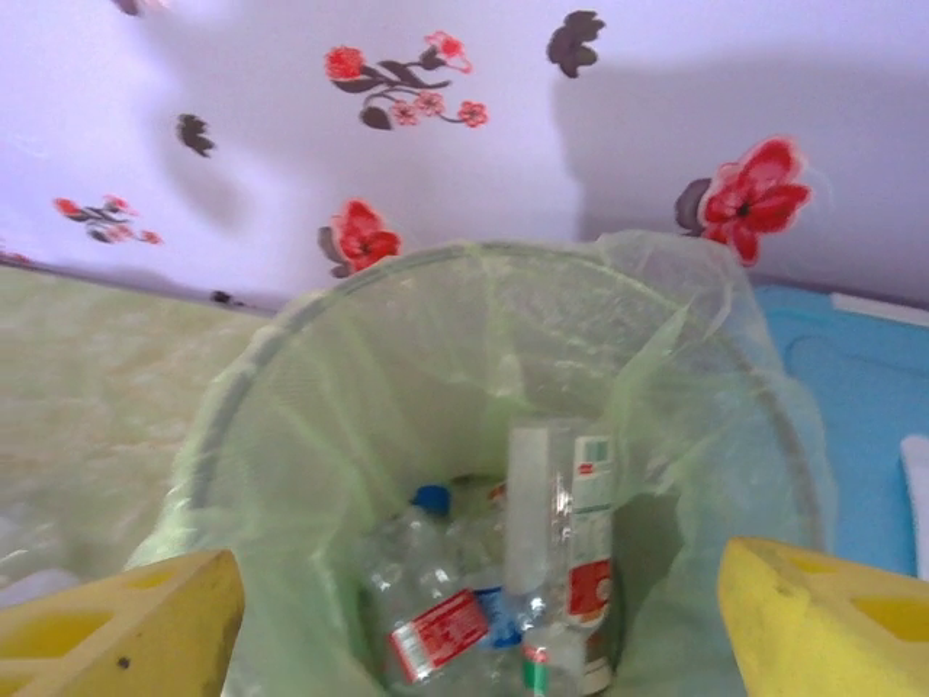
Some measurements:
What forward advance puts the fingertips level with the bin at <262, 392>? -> about 6.7 inches
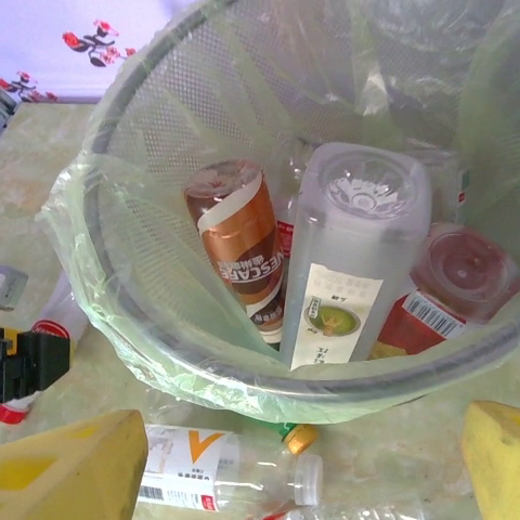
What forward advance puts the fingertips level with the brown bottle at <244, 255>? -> about 8.0 inches
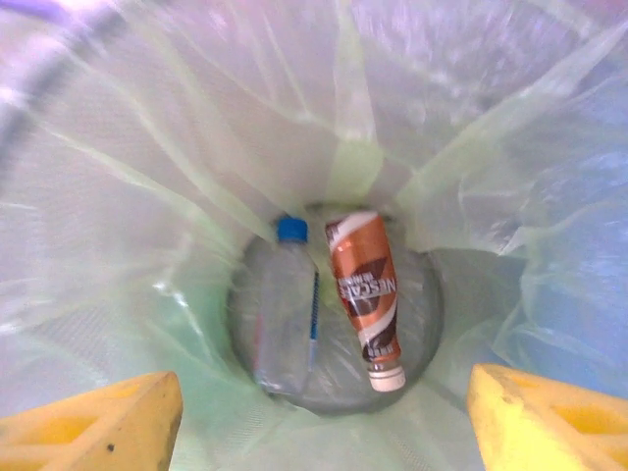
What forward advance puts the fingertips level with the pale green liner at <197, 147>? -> about 6.0 inches
